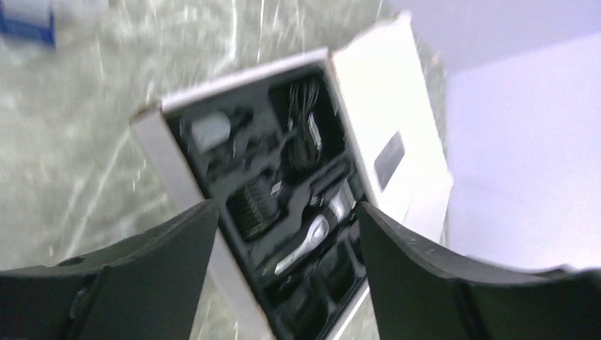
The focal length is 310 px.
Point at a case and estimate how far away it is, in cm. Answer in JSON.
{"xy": [234, 134], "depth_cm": 25.1}
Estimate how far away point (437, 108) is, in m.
0.75
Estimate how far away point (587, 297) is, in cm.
3.6
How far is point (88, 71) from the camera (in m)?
0.23
